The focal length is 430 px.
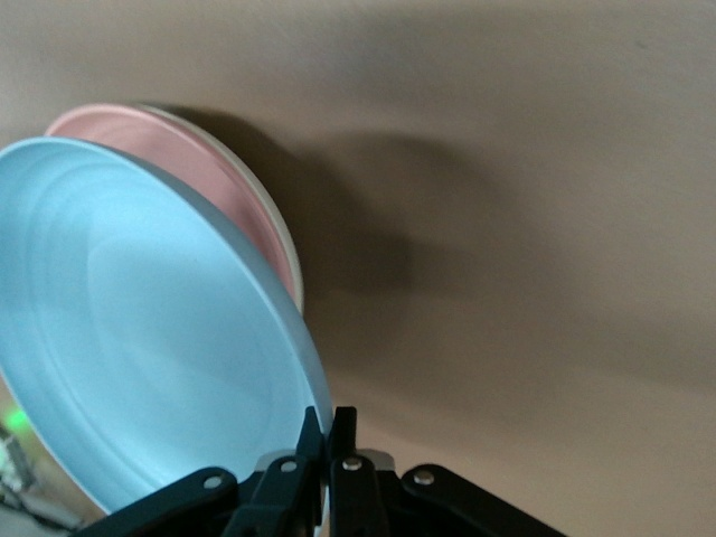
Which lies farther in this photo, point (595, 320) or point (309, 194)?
point (309, 194)

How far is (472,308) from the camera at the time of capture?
0.779ft

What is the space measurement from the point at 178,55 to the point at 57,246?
0.441 ft

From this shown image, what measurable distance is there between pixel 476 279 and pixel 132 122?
0.700 feet

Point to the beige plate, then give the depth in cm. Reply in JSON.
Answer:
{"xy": [286, 252], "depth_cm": 24.4}

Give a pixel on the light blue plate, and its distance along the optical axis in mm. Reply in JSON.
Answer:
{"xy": [134, 335], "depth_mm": 195}

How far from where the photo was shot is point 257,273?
132mm

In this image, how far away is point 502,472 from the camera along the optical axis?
0.283m

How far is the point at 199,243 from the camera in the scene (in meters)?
0.153

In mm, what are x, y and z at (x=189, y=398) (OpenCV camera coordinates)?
(-79, 59, 198)

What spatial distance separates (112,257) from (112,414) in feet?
0.298

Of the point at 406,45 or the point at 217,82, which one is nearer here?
the point at 406,45

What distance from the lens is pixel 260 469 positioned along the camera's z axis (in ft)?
0.408

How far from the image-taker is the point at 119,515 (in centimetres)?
9.7

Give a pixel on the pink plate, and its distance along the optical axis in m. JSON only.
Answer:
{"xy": [190, 156], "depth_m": 0.246}

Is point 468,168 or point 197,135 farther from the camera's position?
point 197,135

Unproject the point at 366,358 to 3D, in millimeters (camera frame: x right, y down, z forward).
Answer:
(4, 59, 290)

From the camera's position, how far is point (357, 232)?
248 millimetres

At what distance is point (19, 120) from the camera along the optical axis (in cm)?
34.4

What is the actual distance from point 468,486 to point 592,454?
7.28 inches
